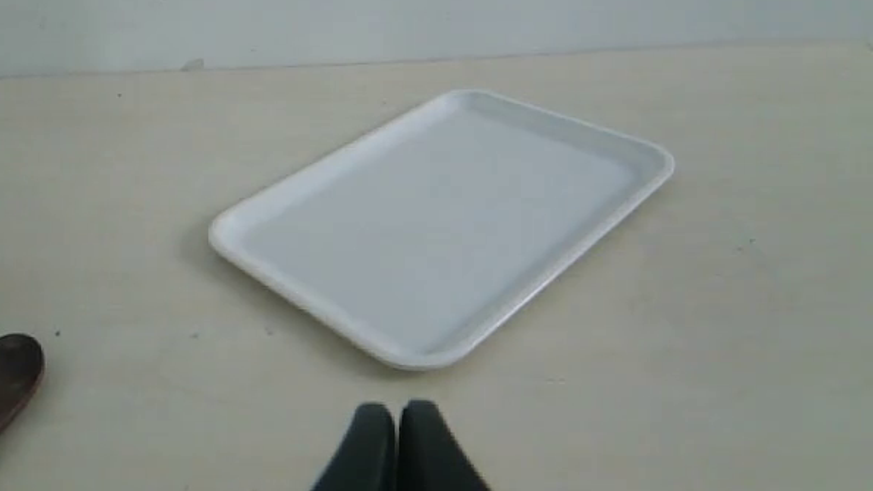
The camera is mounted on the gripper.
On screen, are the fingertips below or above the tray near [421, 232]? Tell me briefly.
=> In the picture, the fingertips are below the tray near [421, 232].
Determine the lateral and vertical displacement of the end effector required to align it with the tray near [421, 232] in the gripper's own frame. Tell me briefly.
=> Shift 1.7 centimetres right and 6.5 centimetres down.
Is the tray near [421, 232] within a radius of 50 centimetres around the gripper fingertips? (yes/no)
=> Yes
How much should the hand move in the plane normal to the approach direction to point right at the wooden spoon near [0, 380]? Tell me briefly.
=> The gripper should go 18.7 centimetres left and 10.3 centimetres down.
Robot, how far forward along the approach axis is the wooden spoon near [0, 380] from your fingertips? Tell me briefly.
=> About 20.6 centimetres along the axis.
